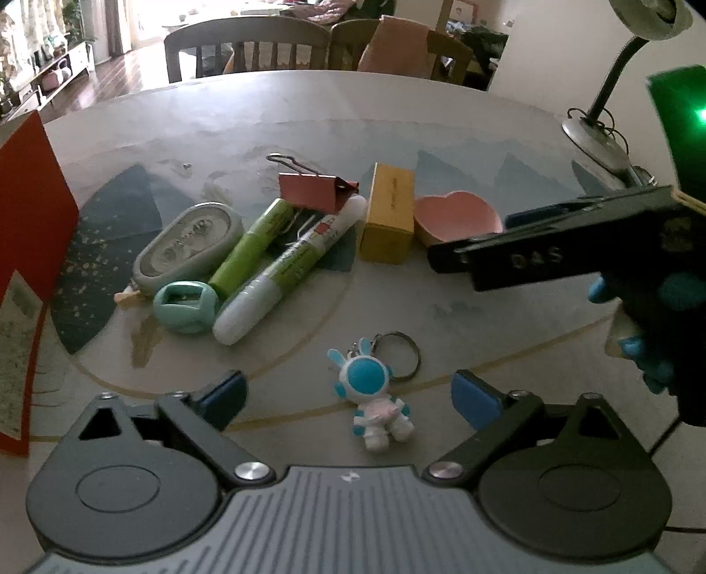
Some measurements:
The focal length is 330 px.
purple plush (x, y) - purple plush not found
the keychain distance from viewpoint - 15 cm
